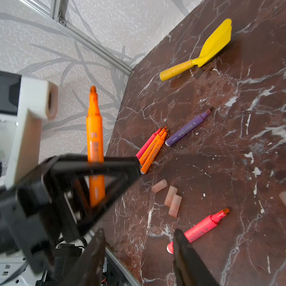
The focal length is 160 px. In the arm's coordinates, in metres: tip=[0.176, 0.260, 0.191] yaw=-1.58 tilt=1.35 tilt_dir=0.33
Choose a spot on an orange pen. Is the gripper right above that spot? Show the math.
Orange pen: at (94, 128)
Going straight down, the gripper lands at: (274, 258)
Error right in the image ~ -0.024 m
Error up in the image ~ 0.086 m
Image right, in the arm's axes = (cos(yaw), sin(yaw)) = (cos(-1.58), sin(-1.58)) = (-0.009, -1.000)
Image up, in the arm's axes = (-sin(yaw), cos(yaw)) = (1.000, -0.009)
Move = error right * image right + error up * image up = -0.024 * (-0.009, -1.000) + 0.086 * (1.000, -0.009) = (0.086, 0.023) m
Goal = tip + move = (0.176, 0.260) + (0.086, 0.023) = (0.262, 0.283) m
Distance to move = sqrt(0.086**2 + 0.023**2) = 0.089 m
Lined up (within 0.02 m)? 0.089 >= 0.02, so no
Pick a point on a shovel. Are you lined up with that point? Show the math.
Shovel: at (201, 54)
Going straight down, the gripper lands at: (274, 258)
Error right in the image ~ 0.040 m (measured in the arm's xy plane; from this camera angle, the point appears left of the landing spot)
Error up in the image ~ 0.380 m
Image right, in the arm's axes = (cos(yaw), sin(yaw)) = (cos(-1.58), sin(-1.58)) = (-0.009, -1.000)
Image up, in the arm's axes = (-sin(yaw), cos(yaw)) = (1.000, -0.009)
Move = error right * image right + error up * image up = 0.040 * (-0.009, -1.000) + 0.380 * (1.000, -0.009) = (0.380, -0.043) m
Goal = tip + move = (0.176, 0.260) + (0.380, -0.043) = (0.556, 0.217) m
Distance to move = sqrt(0.380**2 + (-0.043)**2) = 0.382 m
Lined up (within 0.02 m)? 0.382 >= 0.02, so no
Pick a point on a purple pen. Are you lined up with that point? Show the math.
Purple pen: at (188, 128)
Going straight down, the gripper lands at: (274, 258)
Error right in the image ~ -0.045 m
Error up in the image ~ 0.216 m
Image right, in the arm's axes = (cos(yaw), sin(yaw)) = (cos(-1.58), sin(-1.58)) = (-0.009, -1.000)
Image up, in the arm's axes = (-sin(yaw), cos(yaw)) = (1.000, -0.009)
Move = error right * image right + error up * image up = -0.045 * (-0.009, -1.000) + 0.216 * (1.000, -0.009) = (0.216, 0.043) m
Goal = tip + move = (0.176, 0.260) + (0.216, 0.043) = (0.392, 0.303) m
Distance to move = sqrt(0.216**2 + 0.043**2) = 0.220 m
Lined up (within 0.02 m)? 0.220 >= 0.02, so no
